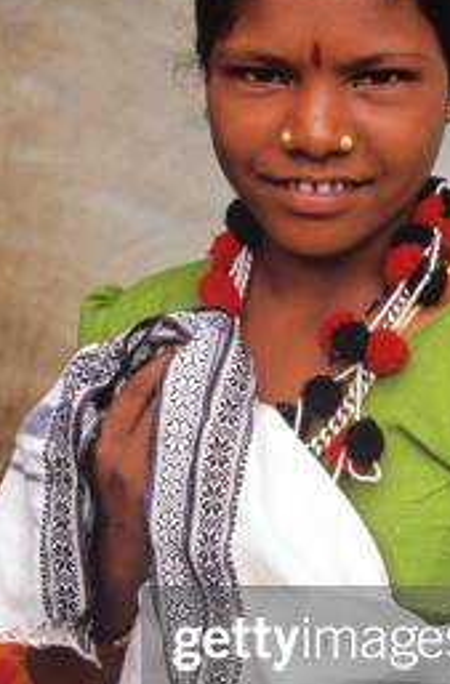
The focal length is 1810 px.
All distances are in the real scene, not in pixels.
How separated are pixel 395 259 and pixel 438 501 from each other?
0.20 metres

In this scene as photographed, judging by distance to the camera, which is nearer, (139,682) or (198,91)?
(139,682)

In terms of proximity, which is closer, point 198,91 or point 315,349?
point 315,349

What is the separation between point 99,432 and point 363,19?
387mm

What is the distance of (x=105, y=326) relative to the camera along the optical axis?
1.63 metres

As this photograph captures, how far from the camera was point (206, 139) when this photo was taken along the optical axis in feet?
9.51

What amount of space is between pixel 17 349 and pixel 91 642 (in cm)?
166

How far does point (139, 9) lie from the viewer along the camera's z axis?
2896 mm

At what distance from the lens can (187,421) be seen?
4.57 ft

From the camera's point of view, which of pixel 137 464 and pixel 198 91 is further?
pixel 198 91

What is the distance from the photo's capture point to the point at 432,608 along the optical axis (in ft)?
4.46

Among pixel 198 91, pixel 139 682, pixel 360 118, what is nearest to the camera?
pixel 360 118

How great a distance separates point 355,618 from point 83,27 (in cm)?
178

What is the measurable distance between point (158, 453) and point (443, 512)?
22cm

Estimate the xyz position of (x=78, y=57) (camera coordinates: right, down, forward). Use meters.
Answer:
(-0.24, -0.46, 2.96)

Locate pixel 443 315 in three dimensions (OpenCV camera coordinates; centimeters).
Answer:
(17, -2, 139)

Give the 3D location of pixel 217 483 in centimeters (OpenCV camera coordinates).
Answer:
(-1, 11, 137)

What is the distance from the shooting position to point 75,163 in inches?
118

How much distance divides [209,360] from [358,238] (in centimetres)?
15

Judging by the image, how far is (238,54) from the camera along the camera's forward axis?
1.37 m

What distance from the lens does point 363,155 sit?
53.3 inches

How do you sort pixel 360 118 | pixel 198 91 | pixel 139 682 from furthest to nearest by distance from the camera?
pixel 198 91 → pixel 139 682 → pixel 360 118

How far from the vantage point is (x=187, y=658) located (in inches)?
56.2
